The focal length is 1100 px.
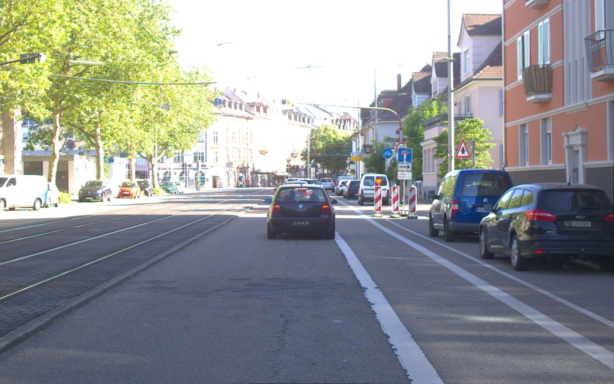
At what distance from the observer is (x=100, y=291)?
45.6 ft

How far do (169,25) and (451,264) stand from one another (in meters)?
52.3

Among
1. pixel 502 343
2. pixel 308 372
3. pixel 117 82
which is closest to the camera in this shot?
pixel 308 372

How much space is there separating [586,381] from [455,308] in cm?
476

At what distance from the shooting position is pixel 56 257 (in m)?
19.6

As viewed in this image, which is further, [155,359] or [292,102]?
[292,102]

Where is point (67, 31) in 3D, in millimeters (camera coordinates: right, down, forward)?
(-11690, -7690, 54046)

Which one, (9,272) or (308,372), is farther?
(9,272)

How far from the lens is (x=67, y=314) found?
38.0ft

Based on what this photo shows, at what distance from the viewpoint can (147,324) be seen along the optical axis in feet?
37.4

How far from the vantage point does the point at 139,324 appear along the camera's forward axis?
11371 mm

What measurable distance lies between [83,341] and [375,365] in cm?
287

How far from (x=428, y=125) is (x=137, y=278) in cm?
6282

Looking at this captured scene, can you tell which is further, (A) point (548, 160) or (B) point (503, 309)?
(A) point (548, 160)

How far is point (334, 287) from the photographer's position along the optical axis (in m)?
15.6

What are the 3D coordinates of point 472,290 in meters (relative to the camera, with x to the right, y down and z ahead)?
(2.38, 1.43, 15.51)

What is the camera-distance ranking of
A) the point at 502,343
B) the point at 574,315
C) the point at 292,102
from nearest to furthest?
the point at 502,343
the point at 574,315
the point at 292,102

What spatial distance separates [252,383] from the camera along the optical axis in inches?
326

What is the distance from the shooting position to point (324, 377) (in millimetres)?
8576

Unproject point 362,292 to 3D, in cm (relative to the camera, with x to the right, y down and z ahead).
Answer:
(79, 140, 1494)

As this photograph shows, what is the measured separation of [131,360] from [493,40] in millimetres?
58527

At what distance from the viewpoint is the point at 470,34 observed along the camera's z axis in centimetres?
6908

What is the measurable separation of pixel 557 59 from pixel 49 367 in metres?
29.2
